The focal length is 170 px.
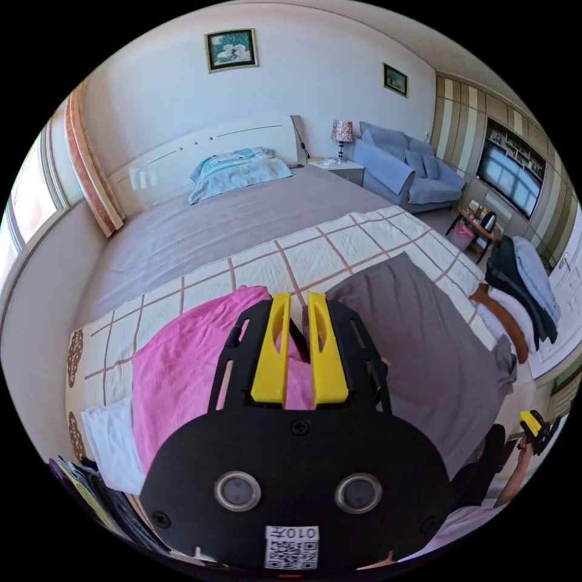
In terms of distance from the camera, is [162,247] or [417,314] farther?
[162,247]

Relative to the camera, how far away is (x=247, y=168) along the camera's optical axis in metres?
1.13

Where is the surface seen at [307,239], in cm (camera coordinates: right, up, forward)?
(5.6, 23.4, 66.6)

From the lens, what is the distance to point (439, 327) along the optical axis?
40.0 cm

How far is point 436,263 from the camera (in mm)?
561

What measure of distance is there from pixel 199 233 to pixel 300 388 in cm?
90.0

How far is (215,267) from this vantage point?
0.61 metres

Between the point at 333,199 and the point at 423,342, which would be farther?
the point at 333,199

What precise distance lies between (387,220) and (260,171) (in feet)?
3.49

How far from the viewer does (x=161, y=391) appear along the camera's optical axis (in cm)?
19.6

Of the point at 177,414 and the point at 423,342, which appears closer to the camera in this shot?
the point at 177,414

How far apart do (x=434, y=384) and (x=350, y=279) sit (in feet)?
1.29

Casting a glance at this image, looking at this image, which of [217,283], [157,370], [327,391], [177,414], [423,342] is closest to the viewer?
[327,391]

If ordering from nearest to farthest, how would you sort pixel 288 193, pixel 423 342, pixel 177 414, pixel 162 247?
1. pixel 177 414
2. pixel 423 342
3. pixel 162 247
4. pixel 288 193

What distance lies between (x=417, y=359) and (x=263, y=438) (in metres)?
0.48

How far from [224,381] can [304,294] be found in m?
0.44

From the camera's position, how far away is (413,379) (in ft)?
1.09

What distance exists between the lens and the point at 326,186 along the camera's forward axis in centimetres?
102.7

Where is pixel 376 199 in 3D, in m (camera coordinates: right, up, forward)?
(0.533, 0.623, 0.905)

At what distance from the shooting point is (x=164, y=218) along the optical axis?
988 millimetres

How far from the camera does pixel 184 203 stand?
1.11 meters

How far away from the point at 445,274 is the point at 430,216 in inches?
81.27

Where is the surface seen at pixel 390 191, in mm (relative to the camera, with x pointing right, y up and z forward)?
(1069, 1159, 1489)
